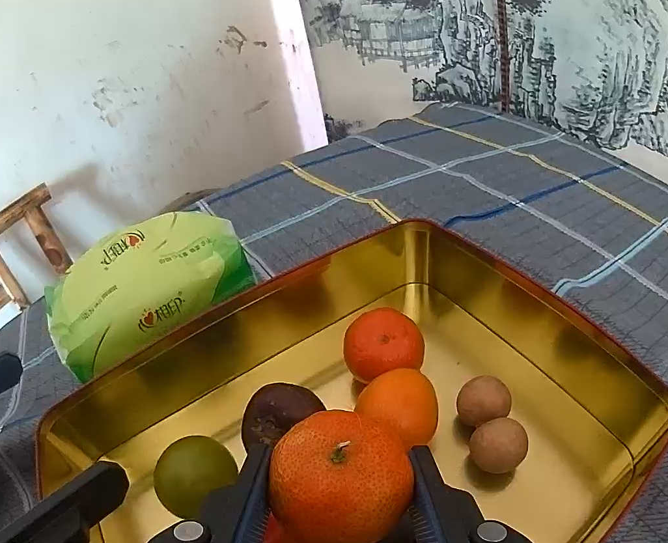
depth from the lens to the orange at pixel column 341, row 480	0.086 metres
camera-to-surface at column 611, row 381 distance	0.141 metres
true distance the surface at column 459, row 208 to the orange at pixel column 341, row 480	0.285 metres
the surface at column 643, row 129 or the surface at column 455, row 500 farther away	the surface at column 643, row 129
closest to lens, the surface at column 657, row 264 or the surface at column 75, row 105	the surface at column 657, row 264
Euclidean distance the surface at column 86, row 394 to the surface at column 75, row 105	0.806 metres
